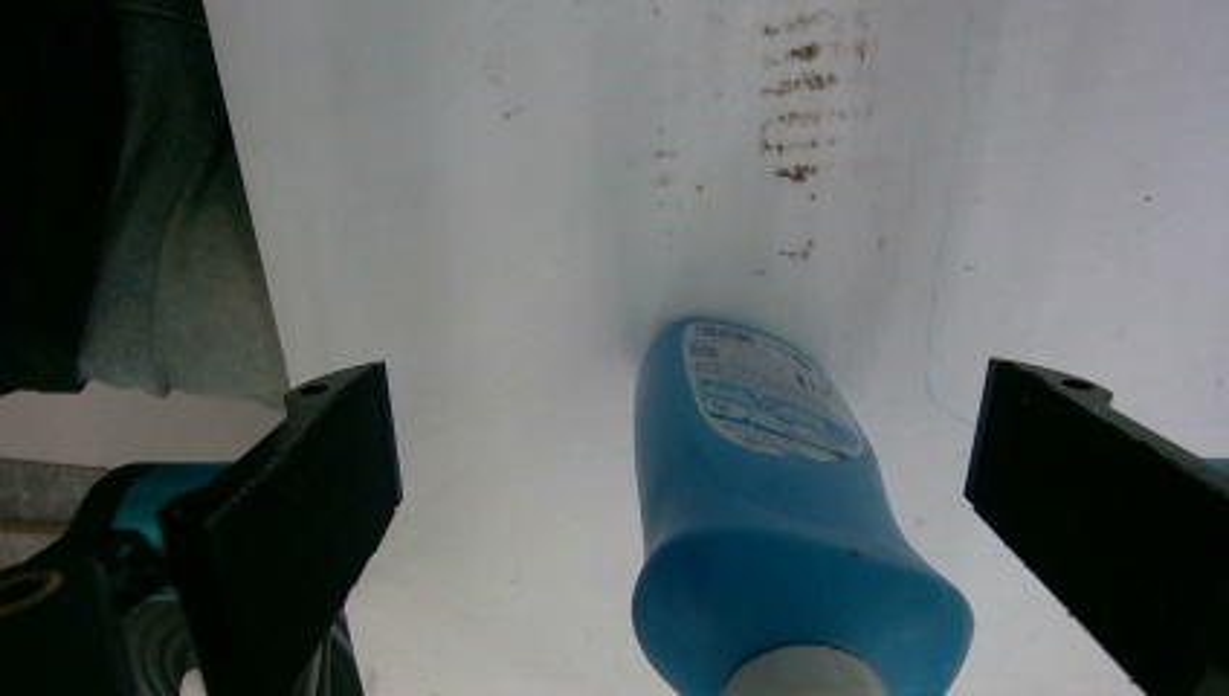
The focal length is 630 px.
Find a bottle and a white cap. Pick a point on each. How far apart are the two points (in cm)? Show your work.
Bottle: pixel (792, 601), depth ~ 12.5 cm
White cap: pixel (795, 659), depth ~ 11.7 cm
Difference across the image ~ 0.8 cm
Depth difference = 12.5 - 11.7 = 0.8 cm
Total distance = sqrt(difference across the image**2 + depth difference**2) = sqrt(0.8**2 + 0.8**2) = 1.1 cm
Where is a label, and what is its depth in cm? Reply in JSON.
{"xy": [769, 401], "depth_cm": 20.8}
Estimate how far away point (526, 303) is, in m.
0.284
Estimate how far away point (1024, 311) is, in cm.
27.0
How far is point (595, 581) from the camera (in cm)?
33.3
